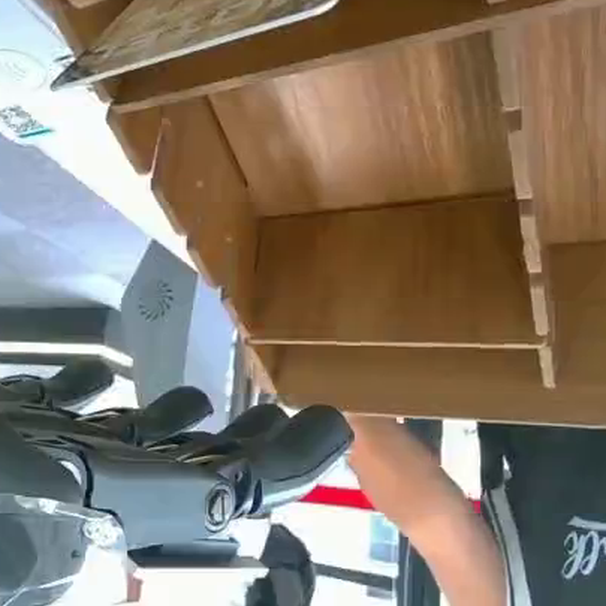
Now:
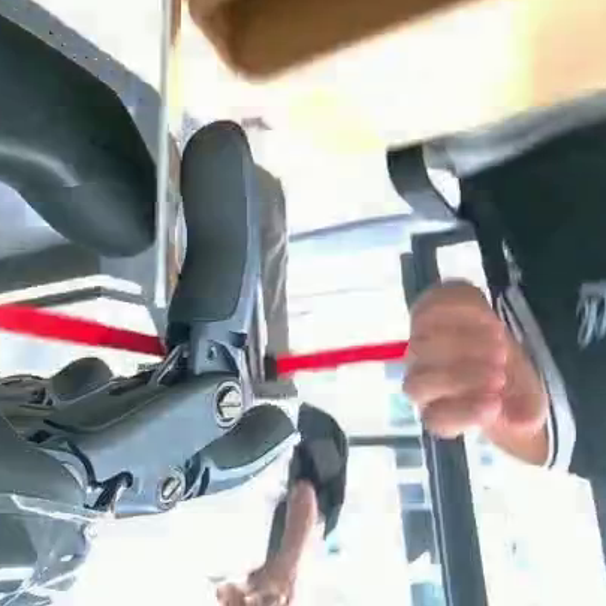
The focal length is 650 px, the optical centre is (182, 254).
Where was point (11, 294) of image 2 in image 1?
[13, 344]
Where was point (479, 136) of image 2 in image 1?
hidden
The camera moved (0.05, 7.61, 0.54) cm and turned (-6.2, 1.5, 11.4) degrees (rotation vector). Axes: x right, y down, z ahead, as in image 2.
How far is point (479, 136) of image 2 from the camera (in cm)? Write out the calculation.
In image 1: hidden, so can't triangulate
Estimated depth ~ 81.1 cm
